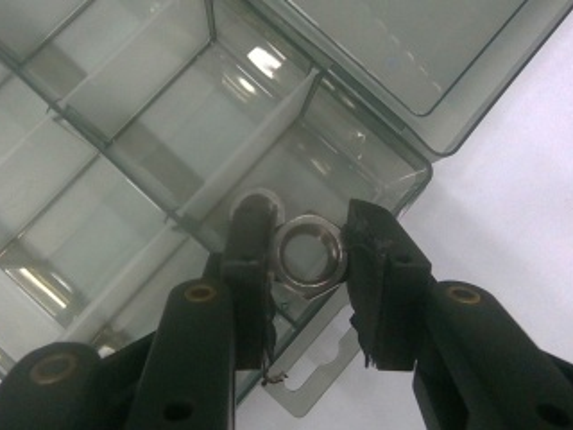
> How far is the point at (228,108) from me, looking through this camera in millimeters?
158 millimetres
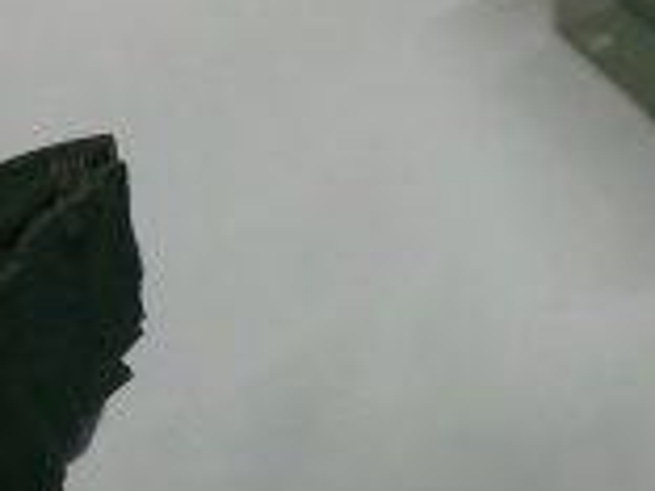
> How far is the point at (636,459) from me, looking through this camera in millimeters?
189 millimetres
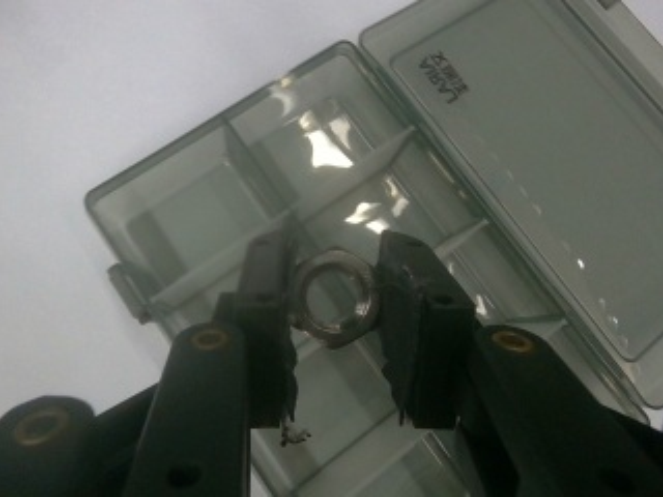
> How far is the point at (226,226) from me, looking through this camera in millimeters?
210 millimetres
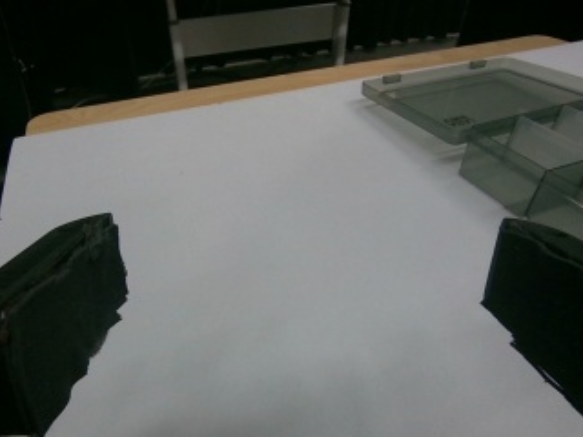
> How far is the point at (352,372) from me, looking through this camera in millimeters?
191 millimetres
